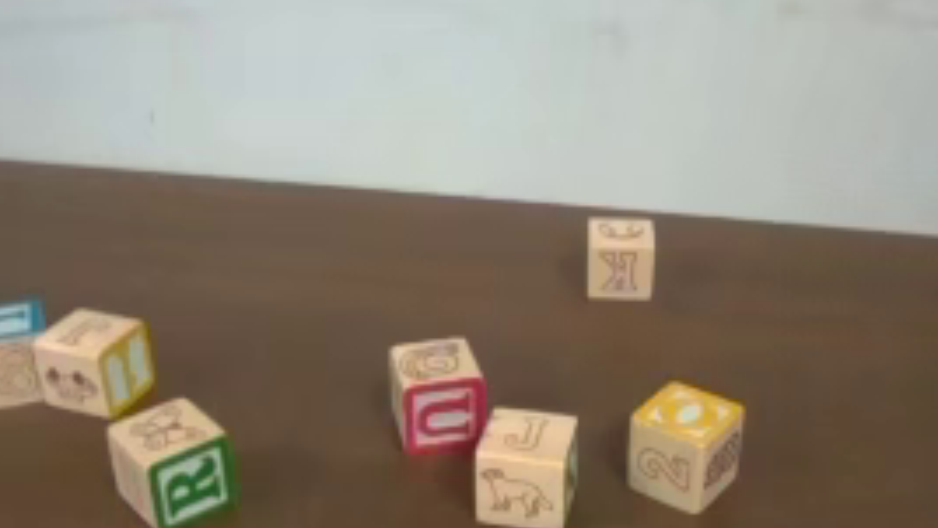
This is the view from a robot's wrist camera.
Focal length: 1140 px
Estimate the camera's range to the pale block at [530, 449]. (Unit: millimetres) Answer in JSON.
=> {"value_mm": 377}
Judging by the image, how wide do you think the pale block at [530, 449] is? (Unit: millimetres) Answer in JSON.
=> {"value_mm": 34}
